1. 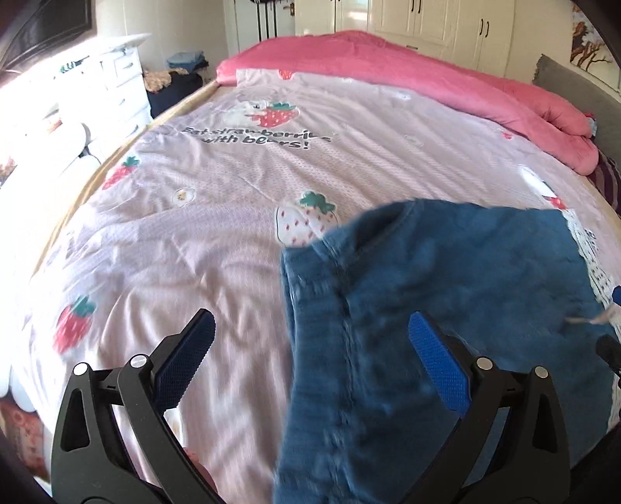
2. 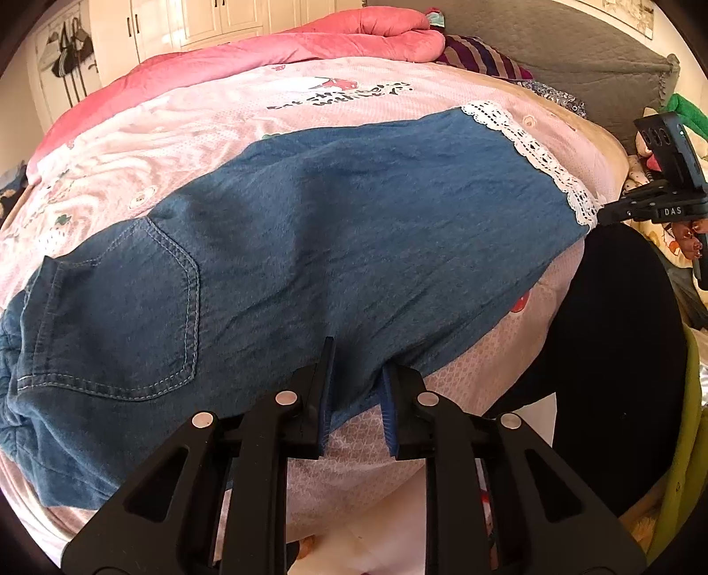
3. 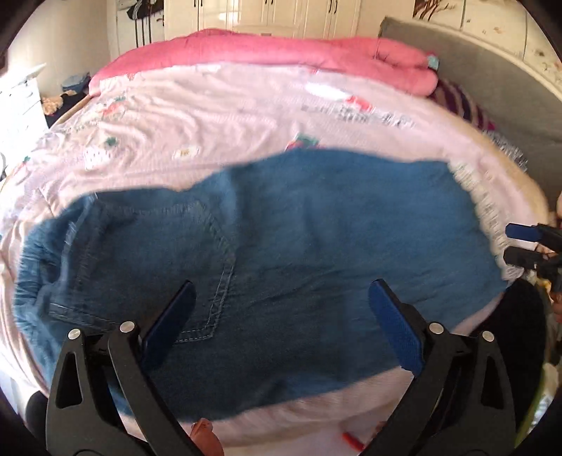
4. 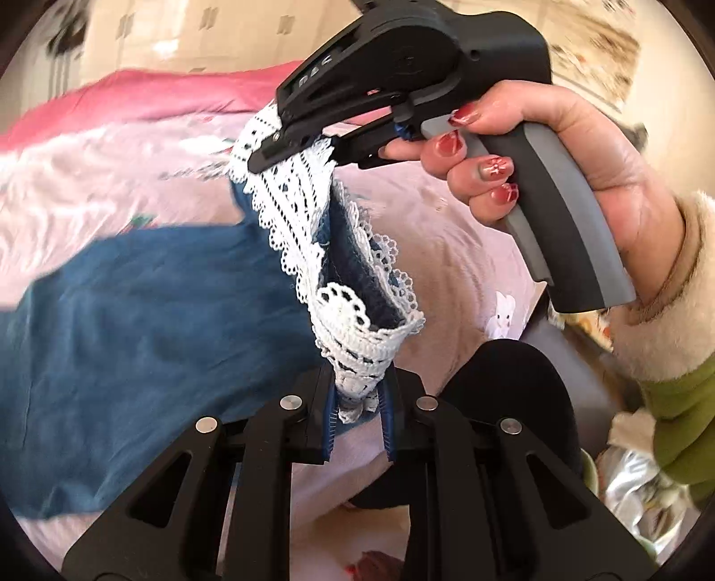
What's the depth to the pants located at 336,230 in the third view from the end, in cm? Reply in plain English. The camera sees the pants located at 336,230 in the third view from the end at a depth of 14.7 cm.
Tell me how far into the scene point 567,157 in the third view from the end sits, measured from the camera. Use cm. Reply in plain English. Point 567,157 in the third view from the end sits 26.9 cm from the camera.
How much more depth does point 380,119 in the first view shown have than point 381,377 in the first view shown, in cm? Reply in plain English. Depth-wise, point 380,119 in the first view shown exceeds point 381,377 in the first view shown by 25.5 cm.
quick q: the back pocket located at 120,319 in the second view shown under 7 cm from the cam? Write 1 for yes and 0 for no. 0
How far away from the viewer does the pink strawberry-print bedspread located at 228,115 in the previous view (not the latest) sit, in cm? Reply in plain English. The pink strawberry-print bedspread located at 228,115 in the previous view (not the latest) lies at roughly 30.0 cm from the camera.
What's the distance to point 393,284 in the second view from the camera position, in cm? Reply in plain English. Point 393,284 in the second view sits 13.5 cm from the camera.
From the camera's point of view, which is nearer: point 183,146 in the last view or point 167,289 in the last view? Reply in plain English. In the comparison between point 183,146 in the last view and point 167,289 in the last view, the closer to the camera is point 167,289 in the last view.
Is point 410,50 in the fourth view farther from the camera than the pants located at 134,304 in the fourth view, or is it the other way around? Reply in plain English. Measured from the camera, the farther of point 410,50 in the fourth view and the pants located at 134,304 in the fourth view is the pants located at 134,304 in the fourth view.
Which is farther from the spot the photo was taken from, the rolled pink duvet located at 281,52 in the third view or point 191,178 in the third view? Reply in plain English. Checking the rolled pink duvet located at 281,52 in the third view against point 191,178 in the third view, the farther from the camera turns out to be the rolled pink duvet located at 281,52 in the third view.
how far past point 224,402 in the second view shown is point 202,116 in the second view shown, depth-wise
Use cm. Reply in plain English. Point 202,116 in the second view shown is more remote from the camera than point 224,402 in the second view shown by 22.9 cm.
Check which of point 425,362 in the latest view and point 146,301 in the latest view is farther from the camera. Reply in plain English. Comparing point 425,362 in the latest view with point 146,301 in the latest view, the object at greater depth is point 425,362 in the latest view.
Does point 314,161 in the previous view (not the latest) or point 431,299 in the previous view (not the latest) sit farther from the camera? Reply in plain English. Between point 314,161 in the previous view (not the latest) and point 431,299 in the previous view (not the latest), the greater distance from the camera belongs to point 314,161 in the previous view (not the latest).
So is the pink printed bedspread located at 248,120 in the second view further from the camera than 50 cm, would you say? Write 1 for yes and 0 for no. 0
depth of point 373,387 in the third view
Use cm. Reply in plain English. The estimated depth of point 373,387 in the third view from the camera is 11.4 cm.
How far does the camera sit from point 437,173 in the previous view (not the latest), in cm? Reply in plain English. The distance from the camera to point 437,173 in the previous view (not the latest) is 22.2 cm.
